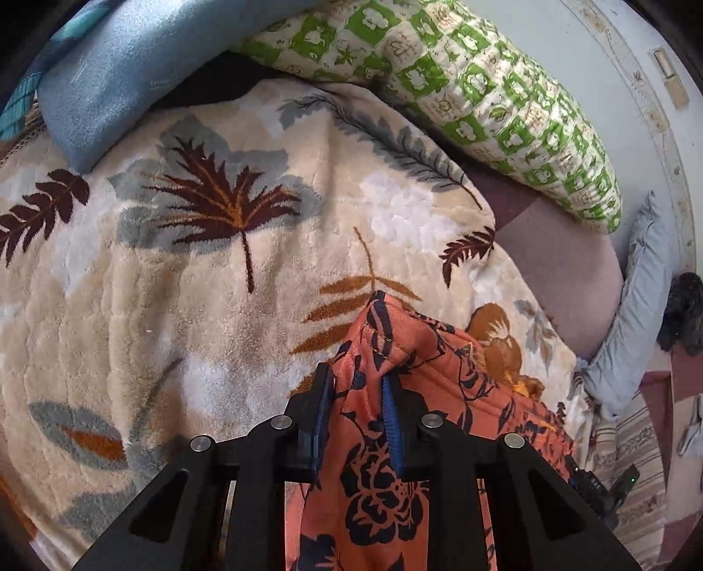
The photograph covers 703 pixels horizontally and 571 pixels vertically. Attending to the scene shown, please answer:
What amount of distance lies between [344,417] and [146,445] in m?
0.094

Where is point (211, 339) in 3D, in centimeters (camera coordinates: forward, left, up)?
(12.7, 7.5, -2.1)

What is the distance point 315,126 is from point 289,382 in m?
0.205

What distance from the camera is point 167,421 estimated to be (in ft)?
0.320

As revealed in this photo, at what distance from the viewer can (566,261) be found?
344mm

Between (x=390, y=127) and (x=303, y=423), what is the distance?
0.268 meters

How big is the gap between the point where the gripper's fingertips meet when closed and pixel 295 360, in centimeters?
3.8

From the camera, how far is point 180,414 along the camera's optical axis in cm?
10.5

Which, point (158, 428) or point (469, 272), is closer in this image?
point (158, 428)

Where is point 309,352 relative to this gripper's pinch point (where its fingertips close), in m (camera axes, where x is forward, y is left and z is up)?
(0.026, 0.026, 0.004)

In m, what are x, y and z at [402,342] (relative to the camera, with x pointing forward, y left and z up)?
(0.128, -0.023, -0.021)

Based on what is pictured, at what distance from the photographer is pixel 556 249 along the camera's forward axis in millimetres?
334

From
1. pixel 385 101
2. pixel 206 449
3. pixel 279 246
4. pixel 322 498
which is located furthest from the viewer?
pixel 385 101

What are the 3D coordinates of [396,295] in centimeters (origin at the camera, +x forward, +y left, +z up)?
(20.9, -3.3, 0.3)

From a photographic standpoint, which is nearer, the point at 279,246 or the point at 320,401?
the point at 320,401

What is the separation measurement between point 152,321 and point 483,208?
0.320 m

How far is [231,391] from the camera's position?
0.408ft

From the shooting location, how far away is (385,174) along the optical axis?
242 millimetres

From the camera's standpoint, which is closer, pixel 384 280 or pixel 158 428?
pixel 158 428

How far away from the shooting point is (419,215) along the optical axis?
246 mm

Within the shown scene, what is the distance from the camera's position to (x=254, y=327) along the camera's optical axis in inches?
5.59

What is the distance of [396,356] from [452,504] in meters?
0.076

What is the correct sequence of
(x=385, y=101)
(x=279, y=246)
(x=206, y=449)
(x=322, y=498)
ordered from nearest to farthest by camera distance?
(x=206, y=449) → (x=322, y=498) → (x=279, y=246) → (x=385, y=101)

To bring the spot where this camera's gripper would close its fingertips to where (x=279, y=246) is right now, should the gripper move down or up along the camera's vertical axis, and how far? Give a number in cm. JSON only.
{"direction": "up", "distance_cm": 6.8}

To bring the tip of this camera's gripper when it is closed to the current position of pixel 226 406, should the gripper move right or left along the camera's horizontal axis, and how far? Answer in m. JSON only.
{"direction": "left", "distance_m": 0.065}

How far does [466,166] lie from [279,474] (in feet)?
1.246

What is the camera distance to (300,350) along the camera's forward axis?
15.4 centimetres
